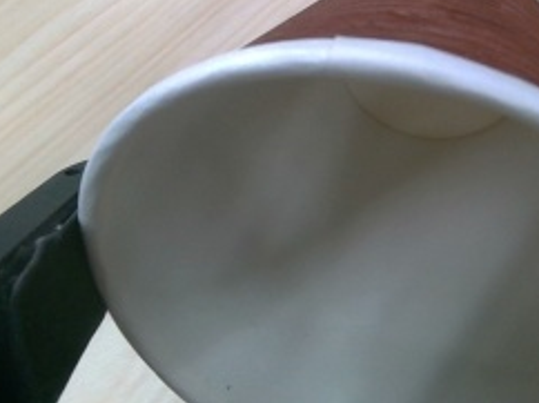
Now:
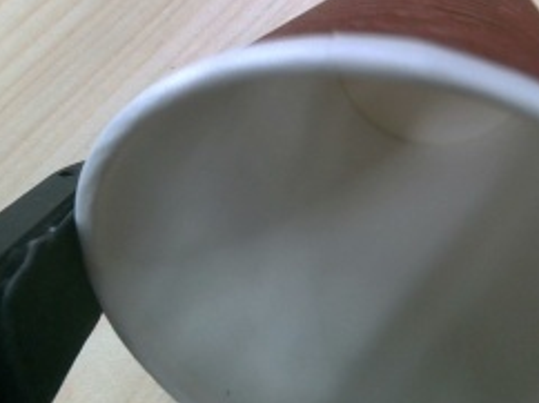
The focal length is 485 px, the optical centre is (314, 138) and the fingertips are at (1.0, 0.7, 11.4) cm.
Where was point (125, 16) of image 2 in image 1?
[122, 61]
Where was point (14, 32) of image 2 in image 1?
[22, 73]
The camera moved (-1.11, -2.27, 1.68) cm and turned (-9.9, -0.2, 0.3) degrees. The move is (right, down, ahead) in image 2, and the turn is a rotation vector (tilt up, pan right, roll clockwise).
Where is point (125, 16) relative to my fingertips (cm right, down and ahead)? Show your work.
In image 1: (122, 61)
Lens distortion: small
Without the rotation = (122, 61) rotated by (9.9, 0.2, -0.3) degrees = (115, -27)
Disparity in y = -27 - 16 = -43 px
Pixels from centre = -27 - 138 = -165 px
Depth = (focal length · move down - pixels from centre · move ahead) / disparity = (485 · (-2.27) - (-165) · 1.68) / (-43) = (-1100.95 - (-277.2)) / (-43) = -823.75 / (-43) = 19.2 cm
Right of the camera = (x - centre x) · depth / focal length = (125 - 314) · 19.2 / 485 = -7.5 cm
Down from the camera = (y - centre y) · depth / focal length = (16 - 138) · 19.2 / 485 = -4.8 cm
Offset = (right, down, depth) - fingertips = (-7.5, -4.8, 19.2) - (1.0, 0.7, 11.4) = (-8.5, -5.5, 7.8) cm
If I closed now, would that point be between the fingertips? no
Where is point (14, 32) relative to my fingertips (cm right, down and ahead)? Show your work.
In image 1: (22, 73)
Lens distortion: small
Without the rotation = (22, 73) rotated by (9.9, 0.2, -0.3) degrees = (12, -13)
Disparity in y = -13 - 32 = -45 px
Pixels from centre = -13 - 138 = -151 px
Depth = (focal length · move down - pixels from centre · move ahead) / disparity = (485 · (-2.27) - (-151) · 1.68) / (-45) = (-1100.95 - (-253.68)) / (-45) = -847.27 / (-45) = 18.8 cm
Right of the camera = (x - centre x) · depth / focal length = (14 - 314) · 18.8 / 485 = -11.6 cm
Down from the camera = (y - centre y) · depth / focal length = (32 - 138) · 18.8 / 485 = -4.1 cm
Offset = (right, down, depth) - fingertips = (-11.6, -4.1, 18.8) - (1.0, 0.7, 11.4) = (-12.6, -4.8, 7.4) cm
If I closed now, would that point be between the fingertips? no
